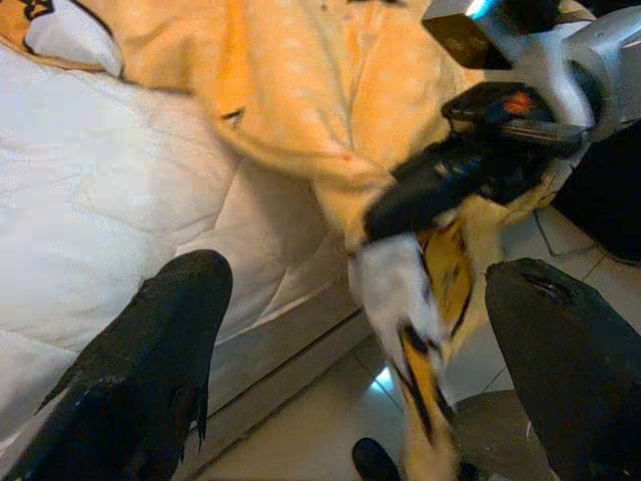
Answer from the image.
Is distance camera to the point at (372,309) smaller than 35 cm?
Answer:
Yes
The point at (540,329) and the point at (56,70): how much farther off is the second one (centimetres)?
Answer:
It's 32.6 cm farther away.
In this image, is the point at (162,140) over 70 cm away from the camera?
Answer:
No
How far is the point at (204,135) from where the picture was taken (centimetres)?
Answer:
38.2 cm or so.
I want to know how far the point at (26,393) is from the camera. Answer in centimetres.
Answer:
Depth: 27.2 cm.
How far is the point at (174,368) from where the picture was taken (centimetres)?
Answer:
It's about 7.0 cm away.
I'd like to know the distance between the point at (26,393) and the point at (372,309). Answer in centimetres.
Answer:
That's roughly 23.7 cm.
